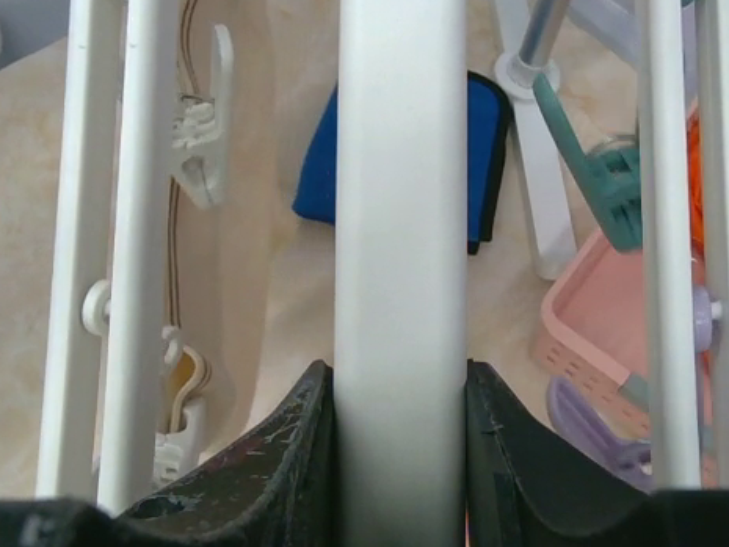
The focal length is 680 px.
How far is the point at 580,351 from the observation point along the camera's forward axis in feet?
1.25

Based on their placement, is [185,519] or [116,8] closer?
[185,519]

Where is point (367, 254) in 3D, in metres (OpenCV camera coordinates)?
(0.001, -0.003, 0.126)

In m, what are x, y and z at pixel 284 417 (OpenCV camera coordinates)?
(-0.012, 0.023, 0.108)

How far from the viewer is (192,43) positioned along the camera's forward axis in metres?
0.16

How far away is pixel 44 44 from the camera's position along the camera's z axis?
637 mm

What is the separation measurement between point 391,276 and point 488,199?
1.285 ft

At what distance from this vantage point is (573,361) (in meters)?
0.41

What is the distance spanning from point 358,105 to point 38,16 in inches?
23.78

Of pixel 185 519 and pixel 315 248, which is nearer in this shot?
pixel 185 519

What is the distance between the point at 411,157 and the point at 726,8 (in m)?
0.07

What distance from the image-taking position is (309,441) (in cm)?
9.9

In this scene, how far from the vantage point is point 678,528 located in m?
0.03

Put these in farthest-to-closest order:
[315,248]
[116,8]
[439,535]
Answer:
[315,248], [116,8], [439,535]

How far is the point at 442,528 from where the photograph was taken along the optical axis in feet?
0.40

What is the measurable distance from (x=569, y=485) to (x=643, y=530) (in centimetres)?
4.3

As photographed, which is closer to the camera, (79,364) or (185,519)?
(185,519)

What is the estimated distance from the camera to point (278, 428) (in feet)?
0.34

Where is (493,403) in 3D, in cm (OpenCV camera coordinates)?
(2.1, 2.1, 11.0)

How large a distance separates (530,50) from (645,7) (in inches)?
16.60

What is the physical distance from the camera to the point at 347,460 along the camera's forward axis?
4.85 inches

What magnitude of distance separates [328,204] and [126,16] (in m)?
0.36

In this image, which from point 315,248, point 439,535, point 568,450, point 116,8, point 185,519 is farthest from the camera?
point 315,248
